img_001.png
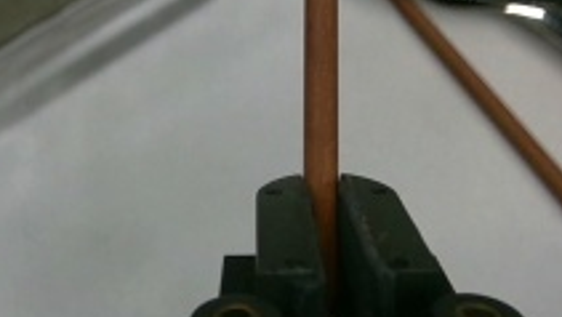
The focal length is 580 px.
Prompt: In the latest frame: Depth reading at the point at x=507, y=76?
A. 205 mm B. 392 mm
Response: A

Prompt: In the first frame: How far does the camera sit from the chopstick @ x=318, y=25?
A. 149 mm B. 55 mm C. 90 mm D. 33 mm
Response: C

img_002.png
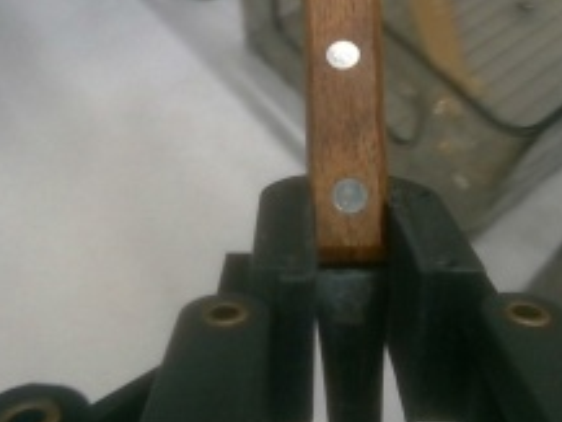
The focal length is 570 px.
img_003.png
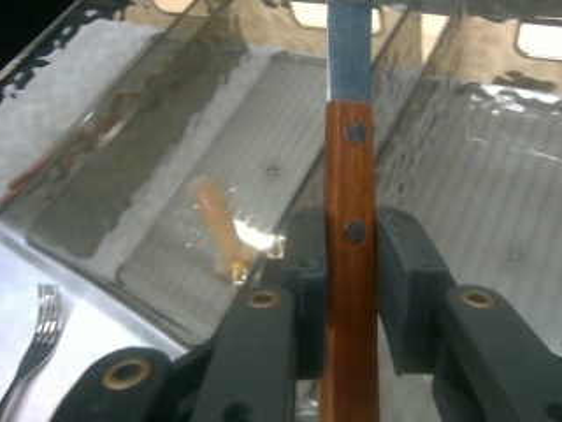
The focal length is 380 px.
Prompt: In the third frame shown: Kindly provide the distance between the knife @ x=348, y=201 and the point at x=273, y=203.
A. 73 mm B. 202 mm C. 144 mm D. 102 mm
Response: B

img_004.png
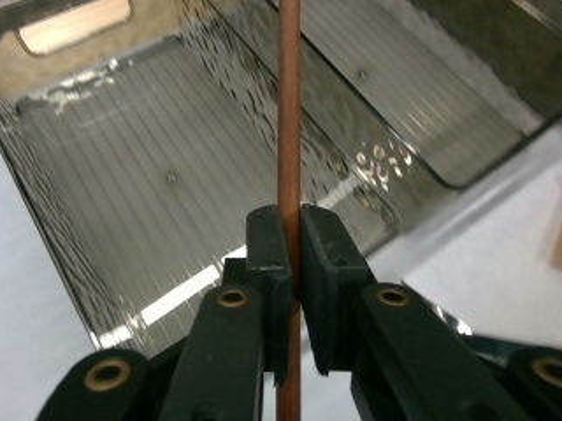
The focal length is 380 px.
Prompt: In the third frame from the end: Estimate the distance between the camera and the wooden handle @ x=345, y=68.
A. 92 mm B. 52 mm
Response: A

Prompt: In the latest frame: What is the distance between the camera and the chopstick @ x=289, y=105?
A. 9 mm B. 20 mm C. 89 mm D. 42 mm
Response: C

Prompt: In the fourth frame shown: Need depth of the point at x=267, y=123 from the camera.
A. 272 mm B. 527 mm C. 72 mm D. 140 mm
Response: A

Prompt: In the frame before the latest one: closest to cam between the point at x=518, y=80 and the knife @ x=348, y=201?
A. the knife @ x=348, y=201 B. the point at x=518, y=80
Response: A

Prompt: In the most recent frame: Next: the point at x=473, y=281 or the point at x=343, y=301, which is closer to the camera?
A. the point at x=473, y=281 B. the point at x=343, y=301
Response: B

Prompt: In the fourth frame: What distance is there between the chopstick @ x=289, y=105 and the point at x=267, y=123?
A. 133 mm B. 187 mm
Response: B

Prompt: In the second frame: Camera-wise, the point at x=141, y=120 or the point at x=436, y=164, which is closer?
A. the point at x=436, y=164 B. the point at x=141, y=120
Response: A

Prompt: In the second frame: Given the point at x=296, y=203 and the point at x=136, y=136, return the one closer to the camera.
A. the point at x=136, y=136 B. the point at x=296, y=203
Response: B

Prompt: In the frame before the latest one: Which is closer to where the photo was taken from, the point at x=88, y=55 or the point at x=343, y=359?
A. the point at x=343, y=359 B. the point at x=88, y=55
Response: A

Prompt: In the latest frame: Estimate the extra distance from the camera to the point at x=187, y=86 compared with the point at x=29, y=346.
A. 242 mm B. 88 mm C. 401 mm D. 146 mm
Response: B

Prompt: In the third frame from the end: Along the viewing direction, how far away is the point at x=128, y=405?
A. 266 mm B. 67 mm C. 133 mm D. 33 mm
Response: B

